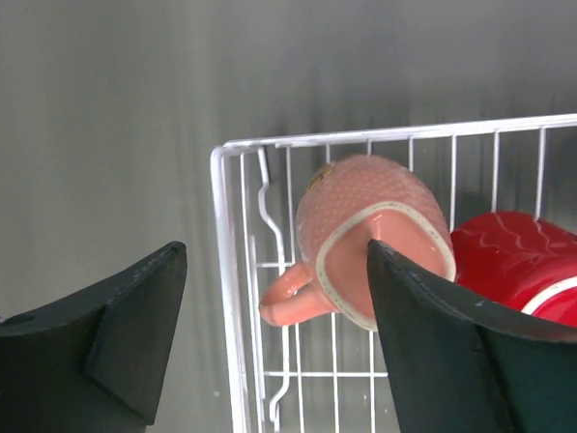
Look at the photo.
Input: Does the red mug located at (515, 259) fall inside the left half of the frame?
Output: No
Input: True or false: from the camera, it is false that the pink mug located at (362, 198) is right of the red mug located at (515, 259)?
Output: True
